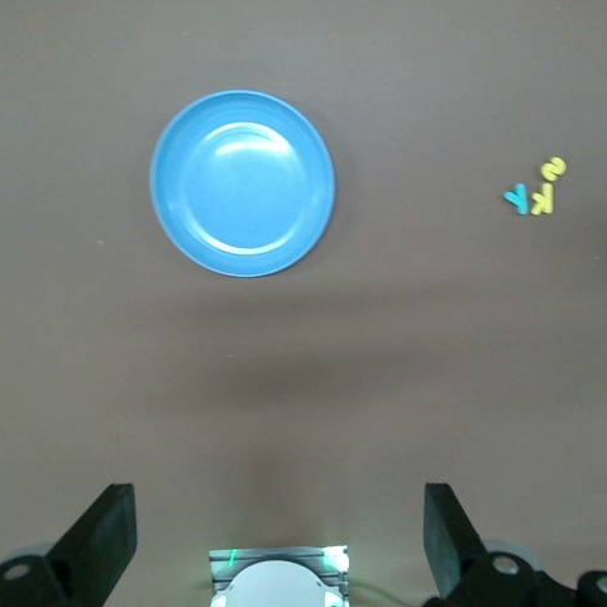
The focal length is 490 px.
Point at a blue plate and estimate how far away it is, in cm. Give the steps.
Location: (242, 171)
Edges: (176, 116), (309, 250)
Size in pixels = √((309 − 176)² + (250 − 116)²) = 189 px
Physical size ≈ 20.1 cm
Distance = focal length × physical size ÷ size in pixels = 490 × 20.1 ÷ 189 = 52.1 cm
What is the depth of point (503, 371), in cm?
62.0
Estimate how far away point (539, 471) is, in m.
0.659
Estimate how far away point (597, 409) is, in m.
0.637
